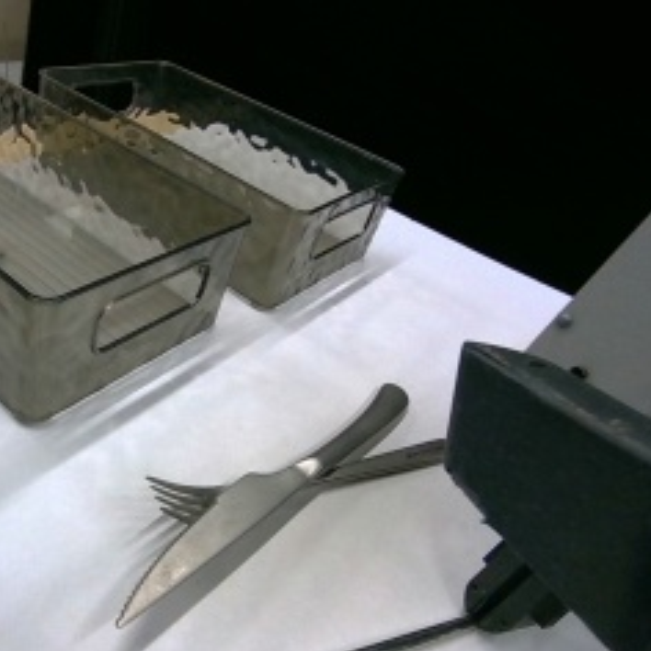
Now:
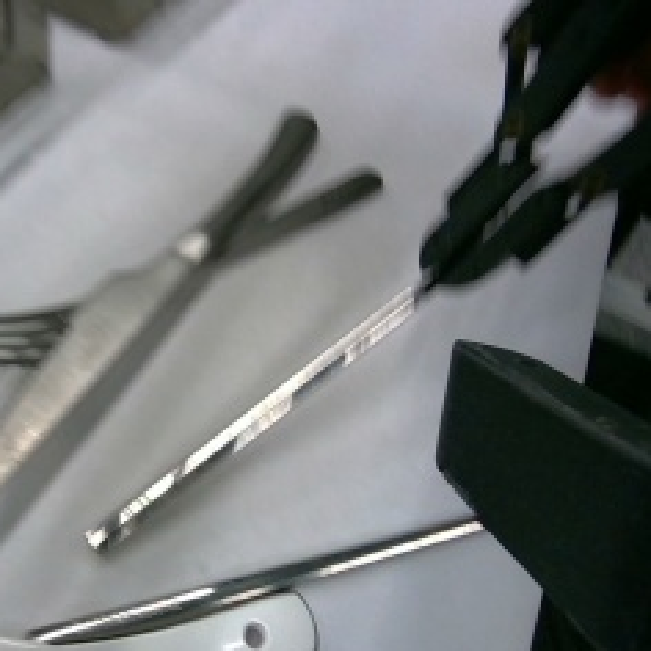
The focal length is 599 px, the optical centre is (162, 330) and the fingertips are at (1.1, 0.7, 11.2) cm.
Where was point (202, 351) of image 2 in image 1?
[305, 546]
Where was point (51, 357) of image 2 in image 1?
[200, 519]
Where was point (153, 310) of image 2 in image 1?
[273, 504]
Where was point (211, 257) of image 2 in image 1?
[319, 477]
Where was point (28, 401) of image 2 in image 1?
[183, 546]
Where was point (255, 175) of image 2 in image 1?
[356, 425]
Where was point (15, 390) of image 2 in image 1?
[175, 536]
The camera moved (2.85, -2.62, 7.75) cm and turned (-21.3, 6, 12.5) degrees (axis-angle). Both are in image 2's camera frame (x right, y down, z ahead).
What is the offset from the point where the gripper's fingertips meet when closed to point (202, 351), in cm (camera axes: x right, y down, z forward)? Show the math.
In image 1: (305, 546)
Lens distortion: small
With the camera's turn undone = (305, 546) rotated by (21.3, -6, -12.5) degrees = (251, 288)
Parallax in y = 288 − 351 = -63 px
Pixels from centre = 288 − 330 = -42 px
Depth = (focal length × move down − pixels from centre × move ahead) ÷ parallax = (599 × (-2.62) − (-42) × 7.75) ÷ (-63) = (-1569.38 − (-325.5)) ÷ (-63) = -1243.88 ÷ (-63) = 19.7 cm
Right of the camera = (x − centre x) × depth ÷ focal length = (202 − 162) × 19.7 ÷ 599 = 1.3 cm
Down from the camera = (y − centre y) × depth ÷ focal length = (351 − 330) × 19.7 ÷ 599 = 0.7 cm
From the fingertips = (right, down, depth) − fingertips = (1.3, 0.7, 19.7) − (1.1, 0.7, 11.2) = (0.2, 0.0, 8.5) cm
If I closed now, would that point be between the fingertips? no
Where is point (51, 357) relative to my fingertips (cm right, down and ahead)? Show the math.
In image 1: (200, 519)
Lens distortion: small
With the camera's turn undone = (200, 519) rotated by (21.3, -6, -12.5) degrees = (151, 286)
Parallax in x = 151 − 51 = 100 px
Pixels from centre = 151 − 162 = -11 px
Depth = (focal length × move right − pixels from centre × move ahead) ÷ parallax = (599 × 2.85 − (-11) × 7.75) ÷ 100 = (1707.15 − (-85.25)) ÷ 100 = 1792.4 ÷ 100 = 17.9 cm
Right of the camera = (x − centre x) × depth ÷ focal length = (51 − 162) × 17.9 ÷ 599 = -3.3 cm
Down from the camera = (y − centre y) × depth ÷ focal length = (357 − 330) × 17.9 ÷ 599 = 0.8 cm
From the fingertips = (right, down, depth) − fingertips = (-3.3, 0.8, 17.9) − (1.1, 0.7, 11.2) = (-4.4, 0.1, 6.7) cm
If I closed now, would that point be between the fingertips? no
